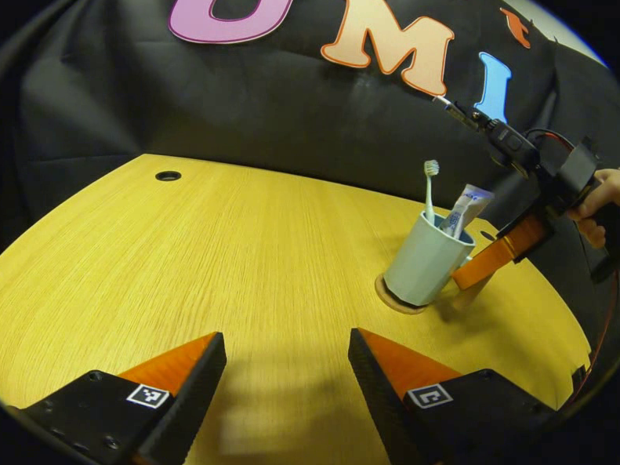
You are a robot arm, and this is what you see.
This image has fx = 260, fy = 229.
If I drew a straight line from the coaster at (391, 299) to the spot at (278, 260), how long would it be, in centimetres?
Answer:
The distance is about 15.3 centimetres.
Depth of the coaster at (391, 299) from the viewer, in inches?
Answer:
Roughly 11.5 inches from the viewpoint.
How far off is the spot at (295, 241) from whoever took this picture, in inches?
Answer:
Looks like 14.1 inches.
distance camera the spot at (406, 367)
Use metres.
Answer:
I'd estimate 0.101 metres.
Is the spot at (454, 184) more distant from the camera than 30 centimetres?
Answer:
yes
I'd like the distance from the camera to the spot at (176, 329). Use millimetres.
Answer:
That's 181 millimetres.
